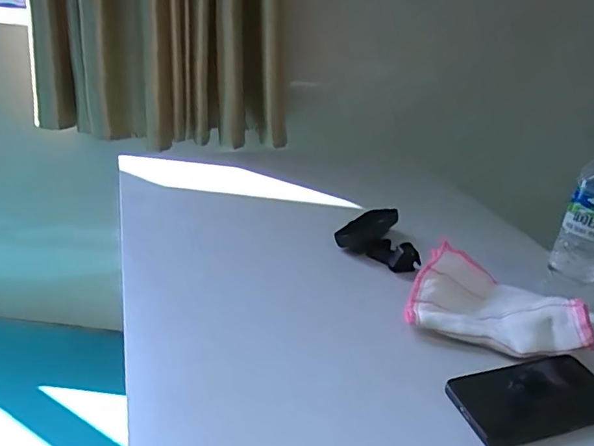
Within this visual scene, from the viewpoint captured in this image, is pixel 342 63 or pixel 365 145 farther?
pixel 365 145

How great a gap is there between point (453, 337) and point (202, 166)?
53.5 cm

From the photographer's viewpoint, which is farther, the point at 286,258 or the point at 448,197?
the point at 448,197

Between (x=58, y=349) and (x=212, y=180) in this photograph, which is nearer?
(x=212, y=180)

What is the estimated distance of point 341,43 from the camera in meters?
1.36

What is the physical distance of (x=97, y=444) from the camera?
4.029 feet

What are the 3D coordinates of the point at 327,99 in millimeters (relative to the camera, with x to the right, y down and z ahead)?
(93, -375, 1516)

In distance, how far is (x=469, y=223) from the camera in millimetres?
1490

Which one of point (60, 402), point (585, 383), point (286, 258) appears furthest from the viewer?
point (60, 402)

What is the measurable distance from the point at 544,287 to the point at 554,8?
993 mm

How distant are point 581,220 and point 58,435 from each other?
50.55 inches

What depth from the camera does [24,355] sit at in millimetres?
1383

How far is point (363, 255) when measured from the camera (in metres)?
0.67

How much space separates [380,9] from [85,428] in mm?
1315

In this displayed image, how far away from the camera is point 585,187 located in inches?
21.37

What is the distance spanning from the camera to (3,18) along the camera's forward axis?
4.133 ft

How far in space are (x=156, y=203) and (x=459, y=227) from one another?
3.372ft

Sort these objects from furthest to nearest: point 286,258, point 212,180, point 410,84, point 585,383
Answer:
point 410,84 → point 212,180 → point 286,258 → point 585,383

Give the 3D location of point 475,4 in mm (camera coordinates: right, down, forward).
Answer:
(453, -555, 1271)

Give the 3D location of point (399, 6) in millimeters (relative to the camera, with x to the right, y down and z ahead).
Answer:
(257, -544, 1254)

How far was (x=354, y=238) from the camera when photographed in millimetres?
668

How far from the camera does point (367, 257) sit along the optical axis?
66.8cm

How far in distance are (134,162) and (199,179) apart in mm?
120
